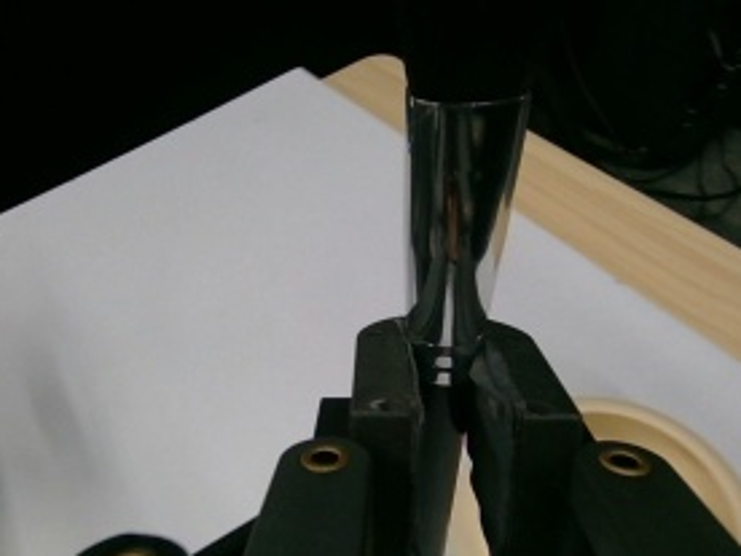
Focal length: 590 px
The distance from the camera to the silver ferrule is 7.1 cm.
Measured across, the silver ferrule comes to 1.3 cm.
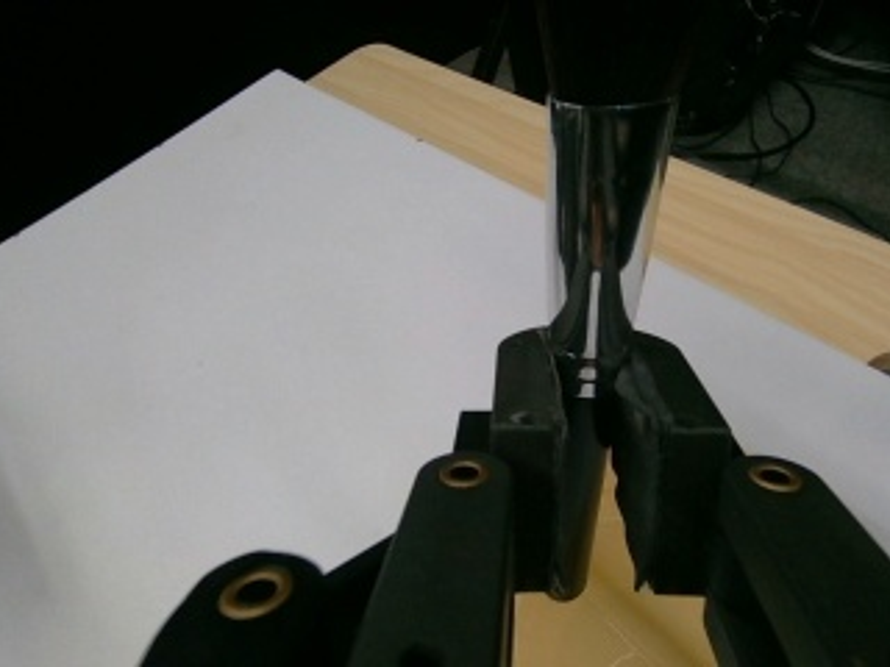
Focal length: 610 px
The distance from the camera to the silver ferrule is 7.2 cm.
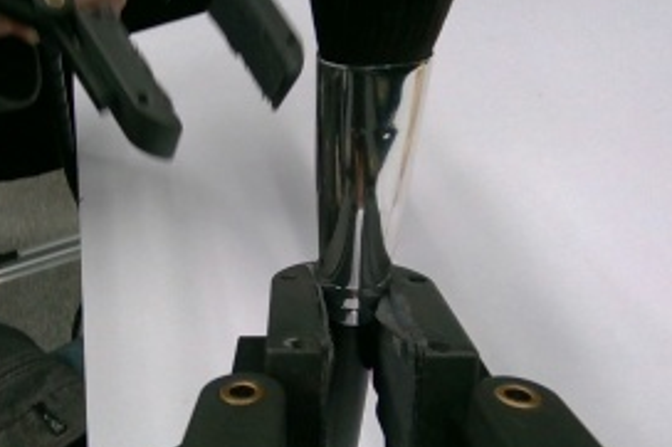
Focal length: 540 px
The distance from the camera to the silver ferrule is 7.1 cm.
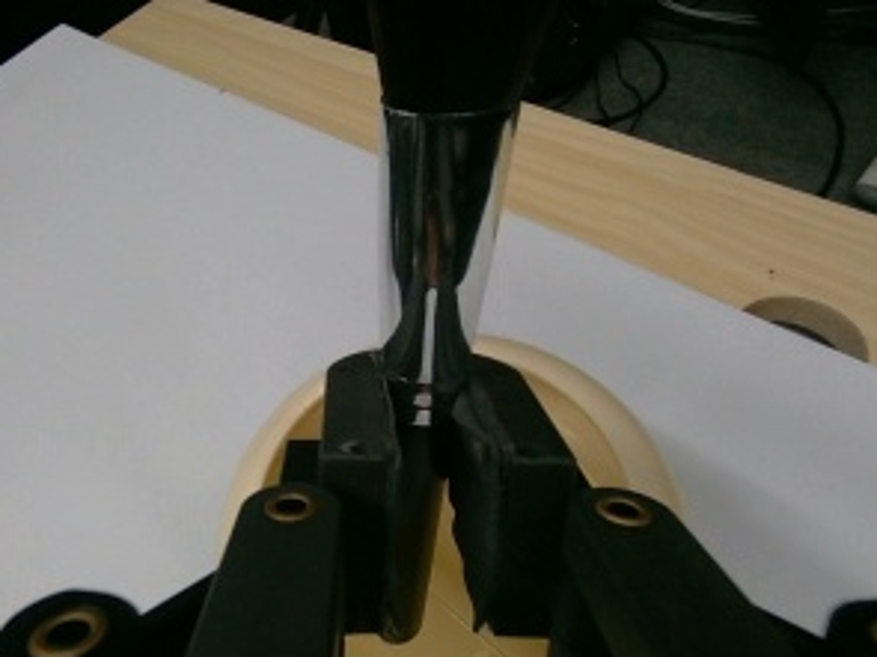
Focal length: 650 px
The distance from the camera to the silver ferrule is 7.1 cm.
